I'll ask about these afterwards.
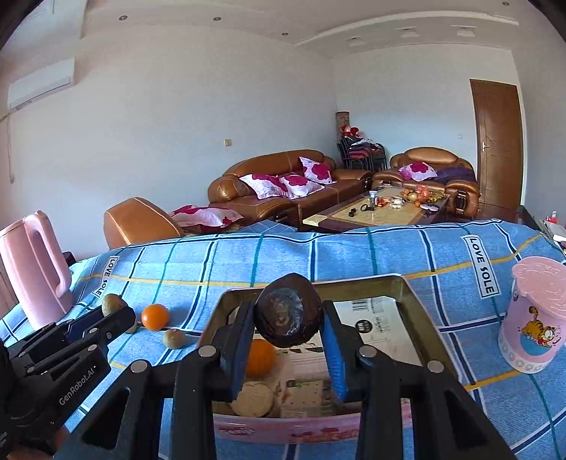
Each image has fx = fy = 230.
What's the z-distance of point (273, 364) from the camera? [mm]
around 182 millimeters
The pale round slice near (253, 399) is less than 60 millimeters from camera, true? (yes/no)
no
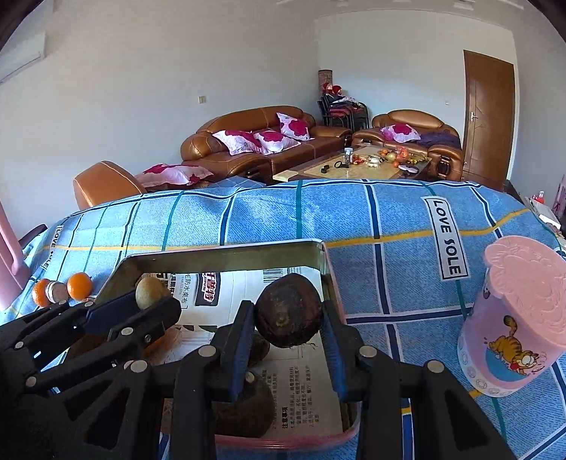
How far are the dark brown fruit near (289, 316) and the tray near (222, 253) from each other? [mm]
around 120 millimeters
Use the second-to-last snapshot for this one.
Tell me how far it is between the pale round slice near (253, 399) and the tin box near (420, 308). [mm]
around 163 millimeters
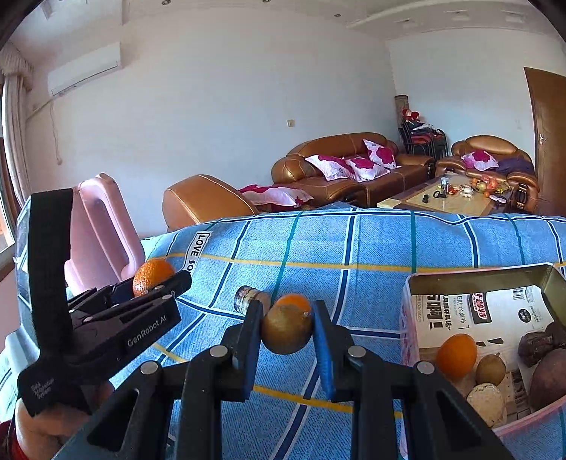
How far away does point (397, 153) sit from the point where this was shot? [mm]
around 3103 millimeters
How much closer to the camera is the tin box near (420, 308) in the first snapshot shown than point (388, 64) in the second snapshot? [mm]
2672 millimeters
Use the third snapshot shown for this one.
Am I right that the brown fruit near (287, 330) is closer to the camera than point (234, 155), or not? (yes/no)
yes
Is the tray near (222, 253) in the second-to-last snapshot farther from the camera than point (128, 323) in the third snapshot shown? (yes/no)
yes
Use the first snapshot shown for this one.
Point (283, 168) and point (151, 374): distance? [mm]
around 2946 millimeters
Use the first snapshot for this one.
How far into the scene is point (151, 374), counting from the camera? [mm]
around 59 millimeters
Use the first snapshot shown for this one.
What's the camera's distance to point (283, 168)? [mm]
around 2885 millimeters
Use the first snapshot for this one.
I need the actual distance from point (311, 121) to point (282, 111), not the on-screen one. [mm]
around 683 millimeters
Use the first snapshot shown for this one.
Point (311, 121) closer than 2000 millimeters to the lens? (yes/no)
no
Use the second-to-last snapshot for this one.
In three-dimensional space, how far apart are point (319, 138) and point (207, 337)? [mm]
around 3053 millimeters
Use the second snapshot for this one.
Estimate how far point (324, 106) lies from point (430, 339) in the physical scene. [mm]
around 4064 millimeters
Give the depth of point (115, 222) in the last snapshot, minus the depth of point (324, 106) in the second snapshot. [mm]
-3247 millimeters
